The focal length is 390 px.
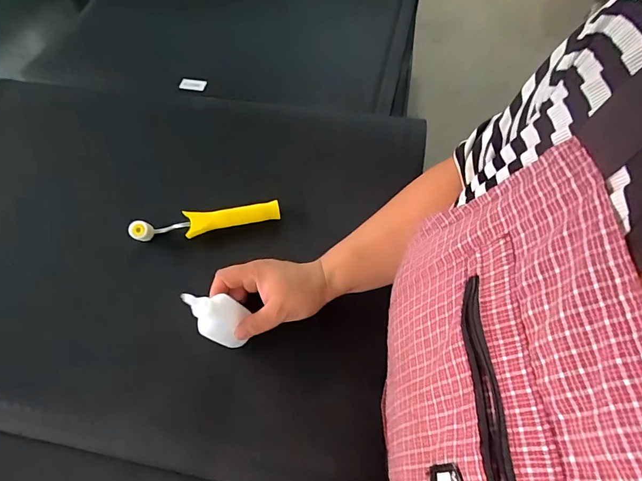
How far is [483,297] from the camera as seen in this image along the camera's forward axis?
0.23 m

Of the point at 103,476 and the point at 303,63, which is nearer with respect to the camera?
the point at 103,476

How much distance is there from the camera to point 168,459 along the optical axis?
1.297ft

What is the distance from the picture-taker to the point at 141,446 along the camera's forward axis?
40.1 cm

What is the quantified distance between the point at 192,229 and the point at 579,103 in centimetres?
45.2

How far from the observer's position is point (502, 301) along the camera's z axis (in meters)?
0.22

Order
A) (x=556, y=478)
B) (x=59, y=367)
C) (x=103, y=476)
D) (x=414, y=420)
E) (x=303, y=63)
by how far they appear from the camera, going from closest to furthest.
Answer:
(x=556, y=478) < (x=414, y=420) < (x=103, y=476) < (x=59, y=367) < (x=303, y=63)

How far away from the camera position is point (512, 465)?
0.601ft

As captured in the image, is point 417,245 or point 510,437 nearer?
point 510,437

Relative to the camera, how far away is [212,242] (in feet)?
1.80

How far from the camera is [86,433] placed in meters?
0.41

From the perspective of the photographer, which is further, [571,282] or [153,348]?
[153,348]

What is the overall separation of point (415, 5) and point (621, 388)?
3.144ft

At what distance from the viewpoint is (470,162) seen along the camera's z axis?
1.316ft

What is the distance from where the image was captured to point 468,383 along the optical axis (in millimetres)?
219

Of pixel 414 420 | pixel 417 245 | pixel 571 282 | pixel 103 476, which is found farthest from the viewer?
pixel 103 476

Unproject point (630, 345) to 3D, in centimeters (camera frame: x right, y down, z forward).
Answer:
(12.2, 4.2, 16.2)

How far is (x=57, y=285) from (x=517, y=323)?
0.52 m

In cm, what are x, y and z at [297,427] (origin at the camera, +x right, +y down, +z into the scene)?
(-2.5, 19.8, 41.7)

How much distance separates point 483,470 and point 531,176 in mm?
158

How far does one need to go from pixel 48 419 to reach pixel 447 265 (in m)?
0.44

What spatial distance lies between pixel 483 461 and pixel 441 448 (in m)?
0.03

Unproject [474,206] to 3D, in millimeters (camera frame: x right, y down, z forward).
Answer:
(104, -23, 274)
